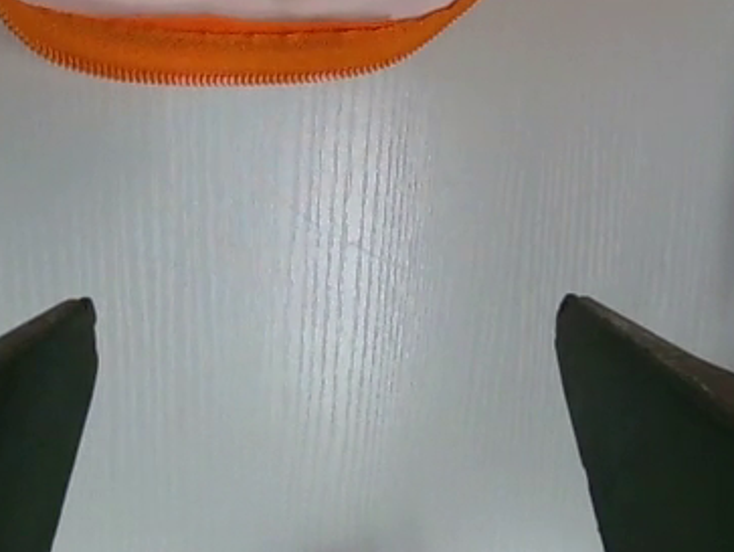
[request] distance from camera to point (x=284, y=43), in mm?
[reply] Around 248 millimetres.
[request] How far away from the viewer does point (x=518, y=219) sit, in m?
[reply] Looks like 0.304 metres.
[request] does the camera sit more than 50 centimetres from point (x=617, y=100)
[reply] no
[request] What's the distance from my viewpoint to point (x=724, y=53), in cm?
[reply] I'd estimate 32.2 centimetres.
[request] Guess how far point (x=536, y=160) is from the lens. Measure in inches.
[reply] 11.8 inches, roughly.
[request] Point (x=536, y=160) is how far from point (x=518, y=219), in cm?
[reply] About 2.3 centimetres apart.
